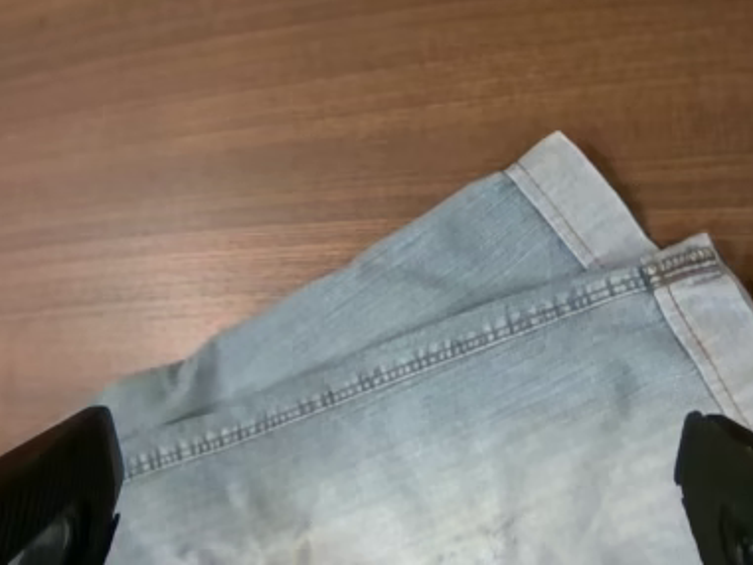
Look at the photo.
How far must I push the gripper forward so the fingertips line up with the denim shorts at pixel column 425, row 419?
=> Looking down the gripper's axis, the fingertips are behind the denim shorts by 6.8 in.
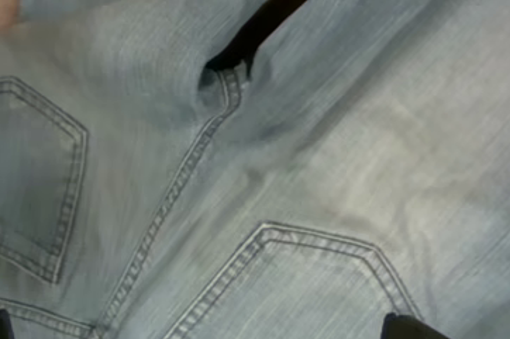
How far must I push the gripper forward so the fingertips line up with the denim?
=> Looking down the gripper's axis, the fingertips are behind the denim by 7.4 in.
